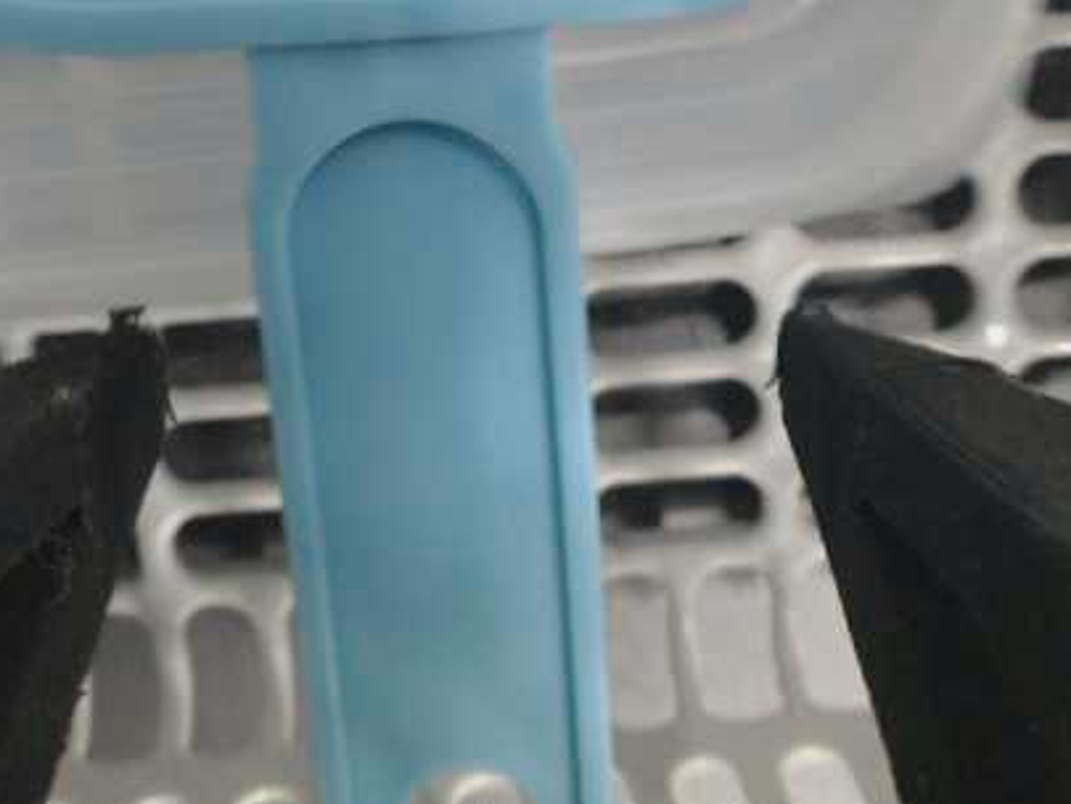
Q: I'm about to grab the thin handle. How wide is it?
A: 2.5 centimeters
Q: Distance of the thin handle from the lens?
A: 12.9 centimeters
